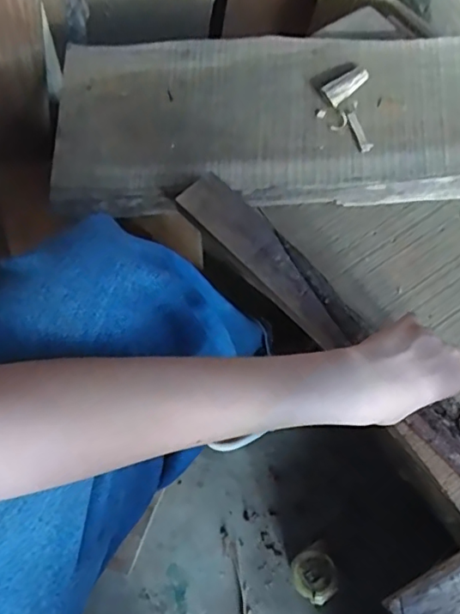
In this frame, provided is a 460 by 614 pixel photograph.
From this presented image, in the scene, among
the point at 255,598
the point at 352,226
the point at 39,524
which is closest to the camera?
the point at 39,524

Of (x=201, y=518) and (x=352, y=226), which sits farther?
(x=201, y=518)

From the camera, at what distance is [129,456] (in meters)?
0.304

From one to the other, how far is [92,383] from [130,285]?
6.9 cm

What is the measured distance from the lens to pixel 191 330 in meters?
0.385

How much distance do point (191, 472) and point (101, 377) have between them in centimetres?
52.2

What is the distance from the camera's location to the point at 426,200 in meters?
0.533

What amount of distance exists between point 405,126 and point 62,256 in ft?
1.216

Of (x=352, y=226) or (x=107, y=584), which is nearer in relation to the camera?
(x=352, y=226)

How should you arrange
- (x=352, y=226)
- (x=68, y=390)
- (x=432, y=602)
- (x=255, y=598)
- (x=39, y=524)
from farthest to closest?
(x=255, y=598) > (x=352, y=226) > (x=432, y=602) > (x=39, y=524) > (x=68, y=390)

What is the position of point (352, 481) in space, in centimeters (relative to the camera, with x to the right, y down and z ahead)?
(17.1, 24.4, 76.0)

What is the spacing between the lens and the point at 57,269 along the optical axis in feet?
1.071

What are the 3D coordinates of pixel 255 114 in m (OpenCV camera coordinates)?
(0.025, -0.189, 0.558)

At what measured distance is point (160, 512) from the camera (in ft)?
2.513

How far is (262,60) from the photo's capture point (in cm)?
57.5

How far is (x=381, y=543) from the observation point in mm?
728

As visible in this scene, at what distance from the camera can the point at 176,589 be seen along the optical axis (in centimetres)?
73.2

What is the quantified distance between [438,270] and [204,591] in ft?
1.705

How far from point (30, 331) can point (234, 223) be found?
0.232 meters

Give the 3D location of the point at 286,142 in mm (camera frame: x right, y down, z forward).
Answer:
(55, -158, 546)

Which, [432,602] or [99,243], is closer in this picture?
[99,243]

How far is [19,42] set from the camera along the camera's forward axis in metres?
0.623

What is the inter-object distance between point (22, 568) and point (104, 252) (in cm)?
19.7
